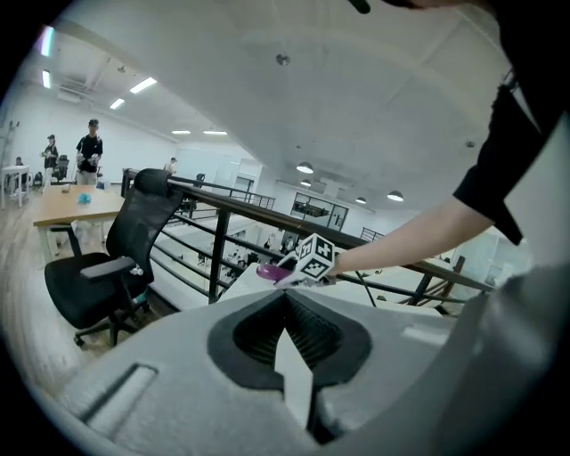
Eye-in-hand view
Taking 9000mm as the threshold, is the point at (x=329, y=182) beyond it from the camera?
No
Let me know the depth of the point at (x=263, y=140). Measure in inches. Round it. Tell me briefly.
The point at (x=263, y=140) has a depth from the camera of 142in.
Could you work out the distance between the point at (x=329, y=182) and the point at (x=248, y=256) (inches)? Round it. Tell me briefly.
The point at (x=329, y=182) and the point at (x=248, y=256) sit about 211in from each other.
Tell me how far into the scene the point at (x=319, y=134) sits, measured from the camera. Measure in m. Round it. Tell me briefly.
The z-distance from the camera to the point at (x=319, y=134) is 3.57m.
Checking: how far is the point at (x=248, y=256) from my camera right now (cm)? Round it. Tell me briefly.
The point at (x=248, y=256) appears at a camera distance of 597cm.
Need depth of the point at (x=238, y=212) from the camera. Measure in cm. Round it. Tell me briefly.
The z-distance from the camera to the point at (x=238, y=212) is 74cm.
